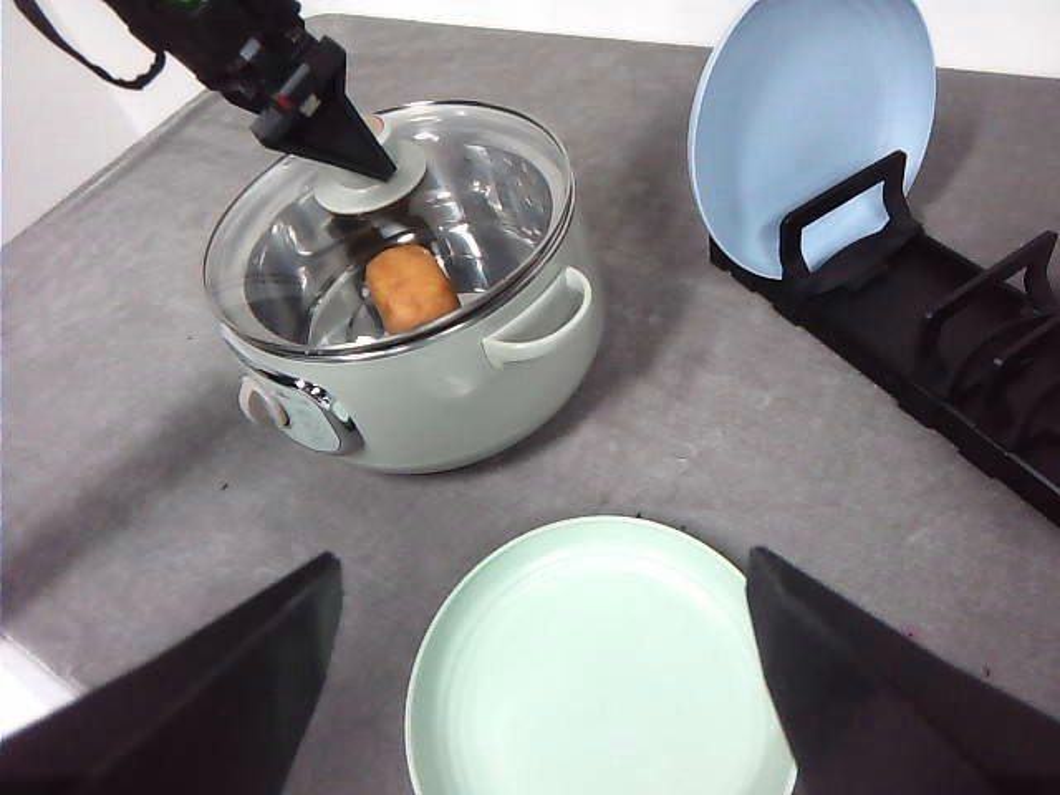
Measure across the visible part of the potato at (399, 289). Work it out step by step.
True size ≈ 5.1 cm
Endpoints: (372, 303), (440, 269)
Size in the image = √((440 - 372)² + (303 - 269)²) = 76 px
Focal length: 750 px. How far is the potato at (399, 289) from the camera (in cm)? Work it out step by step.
Distance = focal length · true size / size in the image = 750 · 5.1 / 76 = 50.3 cm
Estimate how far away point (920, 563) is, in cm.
41.3
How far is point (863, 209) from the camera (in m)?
0.540
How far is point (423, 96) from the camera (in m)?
0.832
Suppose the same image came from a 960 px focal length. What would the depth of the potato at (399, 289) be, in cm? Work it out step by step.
Distance = focal length · true size / size in the image = 960 · 5.1 / 76 = 64.4 cm
